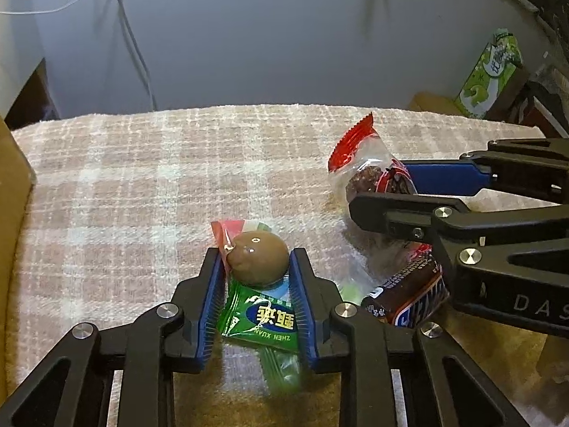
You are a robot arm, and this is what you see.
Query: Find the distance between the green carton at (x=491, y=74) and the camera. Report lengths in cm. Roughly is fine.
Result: 54 cm
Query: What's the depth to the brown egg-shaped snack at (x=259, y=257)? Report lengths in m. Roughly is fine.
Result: 0.11 m
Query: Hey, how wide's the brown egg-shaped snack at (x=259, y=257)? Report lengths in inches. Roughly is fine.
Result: 1 in
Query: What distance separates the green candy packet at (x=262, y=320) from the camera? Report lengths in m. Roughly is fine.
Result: 0.10 m
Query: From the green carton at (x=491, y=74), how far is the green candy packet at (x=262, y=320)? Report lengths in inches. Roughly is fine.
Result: 33 in
